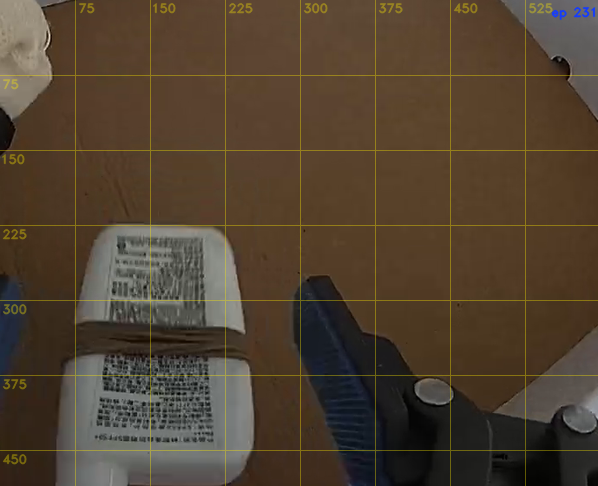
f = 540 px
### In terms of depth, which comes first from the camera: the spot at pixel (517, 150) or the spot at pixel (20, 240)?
The spot at pixel (20, 240), by the look of it.

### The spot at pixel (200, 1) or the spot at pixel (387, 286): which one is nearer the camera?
The spot at pixel (387, 286) is closest.

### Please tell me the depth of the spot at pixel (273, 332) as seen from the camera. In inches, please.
Estimated at 8.2 inches.

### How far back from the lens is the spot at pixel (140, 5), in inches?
Around 10.2 inches.

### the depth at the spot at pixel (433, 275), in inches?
9.2 inches.

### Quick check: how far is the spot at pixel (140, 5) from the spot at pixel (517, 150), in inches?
That's roughly 8.8 inches.

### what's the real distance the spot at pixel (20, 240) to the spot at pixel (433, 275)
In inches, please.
Somewhere around 6.9 inches.

